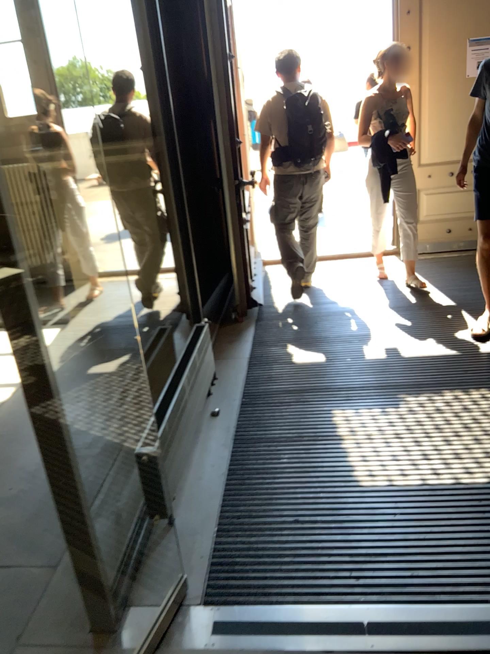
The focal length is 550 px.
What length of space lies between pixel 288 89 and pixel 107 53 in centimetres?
127

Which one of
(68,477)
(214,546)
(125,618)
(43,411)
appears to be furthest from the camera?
(214,546)

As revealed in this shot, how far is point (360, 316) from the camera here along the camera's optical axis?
3777mm

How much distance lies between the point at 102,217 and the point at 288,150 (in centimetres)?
143

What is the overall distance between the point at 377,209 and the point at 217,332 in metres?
1.61

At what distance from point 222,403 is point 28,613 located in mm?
1345

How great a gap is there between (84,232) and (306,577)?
9.56 feet

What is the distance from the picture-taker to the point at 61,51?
141 inches

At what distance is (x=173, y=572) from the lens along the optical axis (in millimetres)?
1854

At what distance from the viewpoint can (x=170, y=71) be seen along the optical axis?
161 inches

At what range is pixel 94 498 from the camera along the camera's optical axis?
212 cm

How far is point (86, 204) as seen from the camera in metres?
3.84

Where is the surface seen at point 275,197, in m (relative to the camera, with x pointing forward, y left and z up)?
(4.12, -0.24, 0.93)

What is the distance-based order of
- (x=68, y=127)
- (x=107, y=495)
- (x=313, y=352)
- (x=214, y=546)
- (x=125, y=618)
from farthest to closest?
(x=68, y=127), (x=313, y=352), (x=107, y=495), (x=214, y=546), (x=125, y=618)

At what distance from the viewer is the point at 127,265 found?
4.02m

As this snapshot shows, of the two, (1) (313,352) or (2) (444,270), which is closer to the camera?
(1) (313,352)

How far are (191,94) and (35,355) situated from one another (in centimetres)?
340

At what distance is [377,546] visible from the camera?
1869mm

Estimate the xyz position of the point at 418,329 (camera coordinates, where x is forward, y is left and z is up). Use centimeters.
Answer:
(350, -112, -6)

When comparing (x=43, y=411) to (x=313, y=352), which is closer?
(x=43, y=411)

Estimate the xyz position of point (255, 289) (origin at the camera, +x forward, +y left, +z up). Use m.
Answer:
(4.05, -0.08, 0.23)

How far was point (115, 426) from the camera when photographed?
2820 millimetres

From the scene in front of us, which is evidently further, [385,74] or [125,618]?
[385,74]
